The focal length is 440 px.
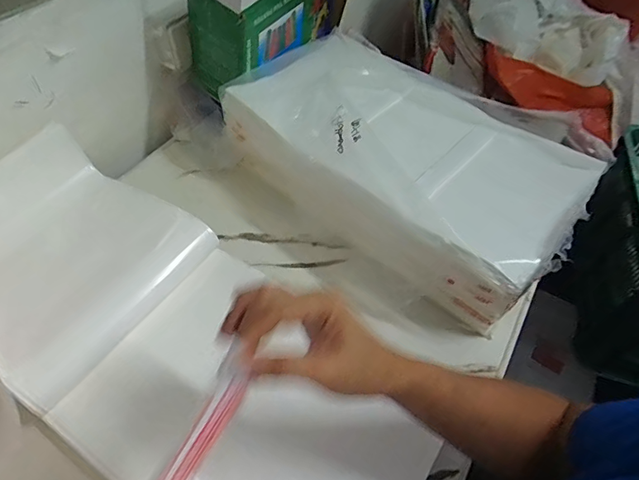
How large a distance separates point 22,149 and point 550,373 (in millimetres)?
1202

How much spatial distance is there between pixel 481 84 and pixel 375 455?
1.035m

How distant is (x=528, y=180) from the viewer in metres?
0.583

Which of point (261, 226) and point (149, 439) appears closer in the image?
point (149, 439)

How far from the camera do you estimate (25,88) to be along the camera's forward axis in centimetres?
53.6

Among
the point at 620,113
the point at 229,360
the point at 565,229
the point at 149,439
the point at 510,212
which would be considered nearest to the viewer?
the point at 229,360

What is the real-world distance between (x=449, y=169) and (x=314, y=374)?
16.73 inches

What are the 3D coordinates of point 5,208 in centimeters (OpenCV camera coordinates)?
(-41.4, -4.1, 57.7)

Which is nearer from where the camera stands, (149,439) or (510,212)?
(149,439)

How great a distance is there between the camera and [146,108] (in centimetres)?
68.5

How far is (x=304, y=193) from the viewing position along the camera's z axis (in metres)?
0.597

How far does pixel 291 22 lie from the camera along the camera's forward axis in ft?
2.187

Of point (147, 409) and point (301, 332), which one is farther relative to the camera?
point (147, 409)

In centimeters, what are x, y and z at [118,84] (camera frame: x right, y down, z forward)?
(-29.1, -22.6, 63.4)

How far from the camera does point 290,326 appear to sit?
10.99 inches

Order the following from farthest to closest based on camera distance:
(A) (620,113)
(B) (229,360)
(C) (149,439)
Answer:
1. (A) (620,113)
2. (C) (149,439)
3. (B) (229,360)

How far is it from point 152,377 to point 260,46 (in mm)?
461

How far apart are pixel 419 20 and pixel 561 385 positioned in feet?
3.164

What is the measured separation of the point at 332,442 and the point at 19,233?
0.483 meters

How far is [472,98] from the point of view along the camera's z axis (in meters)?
0.650

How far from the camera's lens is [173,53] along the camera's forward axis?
2.119 feet

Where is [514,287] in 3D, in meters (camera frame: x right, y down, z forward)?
(0.200, 0.049, 0.450)

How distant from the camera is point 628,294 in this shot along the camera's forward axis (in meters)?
0.822
